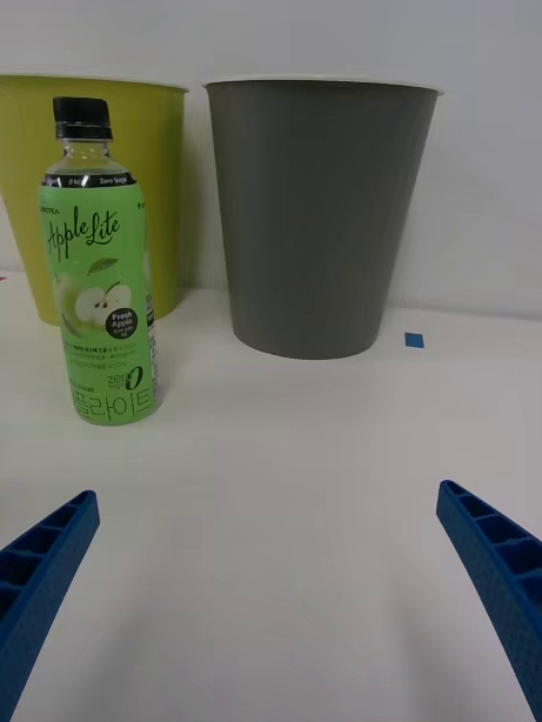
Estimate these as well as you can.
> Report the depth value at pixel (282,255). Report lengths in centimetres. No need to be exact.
39 centimetres.
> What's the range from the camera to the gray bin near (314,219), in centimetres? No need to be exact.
37 centimetres.
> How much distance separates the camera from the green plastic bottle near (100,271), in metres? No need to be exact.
0.28 metres.
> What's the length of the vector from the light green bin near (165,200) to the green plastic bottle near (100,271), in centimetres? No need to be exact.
22 centimetres.
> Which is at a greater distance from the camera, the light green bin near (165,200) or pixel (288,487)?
The light green bin near (165,200).
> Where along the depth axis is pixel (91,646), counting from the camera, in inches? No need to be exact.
7 inches.
